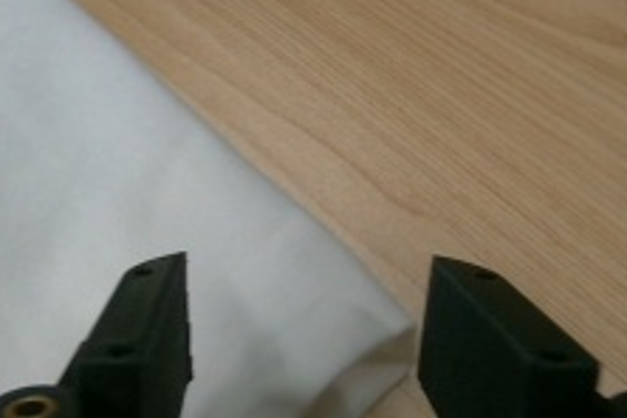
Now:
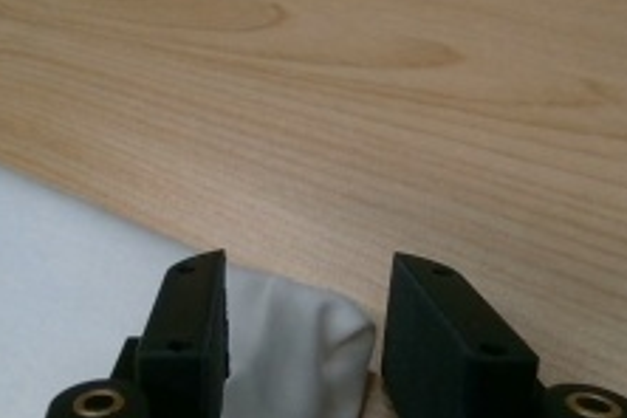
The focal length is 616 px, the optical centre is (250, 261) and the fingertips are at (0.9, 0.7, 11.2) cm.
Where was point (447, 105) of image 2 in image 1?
[617, 77]
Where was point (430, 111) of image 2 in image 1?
[603, 77]
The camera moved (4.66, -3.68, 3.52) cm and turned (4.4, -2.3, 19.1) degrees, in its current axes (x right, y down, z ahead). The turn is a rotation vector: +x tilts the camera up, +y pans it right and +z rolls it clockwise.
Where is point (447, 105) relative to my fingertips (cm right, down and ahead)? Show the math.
In image 1: (617, 77)
Lens distortion: small
With the camera's turn undone = (617, 77) rotated by (-4.4, 2.3, -19.1) degrees = (567, 11)
Shift in x = 567 - 447 = 120 px
Pixels from centre = 567 - 250 = 317 px
Depth = (focal length · move right - pixels from centre · move ahead) / shift = (616 · 4.66 - 317 · 3.52) / 120 = (2870.56 - 1115.84) / 120 = 1754.72 / 120 = 14.6 cm
Right of the camera = (x - centre x) · depth / focal length = (447 - 250) · 14.6 / 616 = 4.7 cm
Down from the camera = (y - centre y) · depth / focal length = (105 - 261) · 14.6 / 616 = -3.7 cm
Offset = (right, down, depth) - fingertips = (4.7, -3.7, 14.6) - (0.9, 0.7, 11.2) = (3.8, -4.4, 3.4) cm
Between the fingers? no
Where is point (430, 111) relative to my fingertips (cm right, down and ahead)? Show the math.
In image 1: (603, 77)
Lens distortion: small
With the camera's turn undone = (603, 77) rotated by (-4.4, 2.3, -19.1) degrees = (554, 15)
Shift in x = 554 - 430 = 124 px
Pixels from centre = 554 - 250 = 304 px
Depth = (focal length · move right - pixels from centre · move ahead) / shift = (616 · 4.66 - 304 · 3.52) / 124 = (2870.56 - 1070.08) / 124 = 1800.48 / 124 = 14.5 cm
Right of the camera = (x - centre x) · depth / focal length = (430 - 250) · 14.5 / 616 = 4.2 cm
Down from the camera = (y - centre y) · depth / focal length = (111 - 261) · 14.5 / 616 = -3.5 cm
Offset = (right, down, depth) - fingertips = (4.2, -3.5, 14.5) - (0.9, 0.7, 11.2) = (3.3, -4.2, 3.3) cm
Between the fingers? no
